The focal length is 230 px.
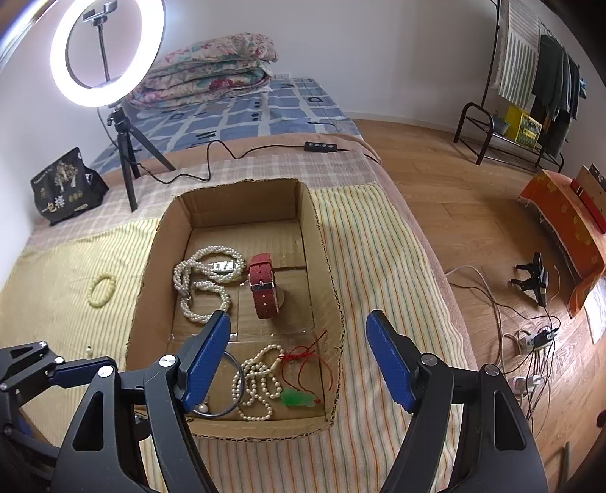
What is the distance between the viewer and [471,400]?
51 mm

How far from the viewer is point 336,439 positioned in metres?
0.153

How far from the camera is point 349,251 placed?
28.0 cm

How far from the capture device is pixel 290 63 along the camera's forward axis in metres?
1.129

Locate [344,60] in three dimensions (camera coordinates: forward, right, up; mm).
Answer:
(1111, 300, 1243)

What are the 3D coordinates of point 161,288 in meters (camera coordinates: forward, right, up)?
(0.216, -0.146, -0.038)

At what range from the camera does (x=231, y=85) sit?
841 millimetres

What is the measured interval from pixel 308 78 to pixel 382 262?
1396mm

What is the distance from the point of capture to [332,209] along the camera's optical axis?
328mm

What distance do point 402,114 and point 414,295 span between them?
1739 mm

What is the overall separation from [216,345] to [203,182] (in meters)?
0.372

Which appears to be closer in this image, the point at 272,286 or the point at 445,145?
the point at 272,286

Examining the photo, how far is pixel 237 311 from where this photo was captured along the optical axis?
233 millimetres

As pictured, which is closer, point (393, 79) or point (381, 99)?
point (393, 79)

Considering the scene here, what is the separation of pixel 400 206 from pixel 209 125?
2.100 feet

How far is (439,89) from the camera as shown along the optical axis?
3.944ft

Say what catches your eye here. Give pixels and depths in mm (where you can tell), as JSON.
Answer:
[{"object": "red watch", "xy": [263, 284], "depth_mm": 191}, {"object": "black bag", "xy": [66, 188]}, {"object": "wood floor", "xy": [474, 212], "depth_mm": 834}, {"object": "tripod", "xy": [124, 131], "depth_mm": 300}, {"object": "yellowish bead bracelet", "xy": [101, 290]}, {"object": "small pearl", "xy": [88, 351]}]

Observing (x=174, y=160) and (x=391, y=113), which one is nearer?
(x=174, y=160)
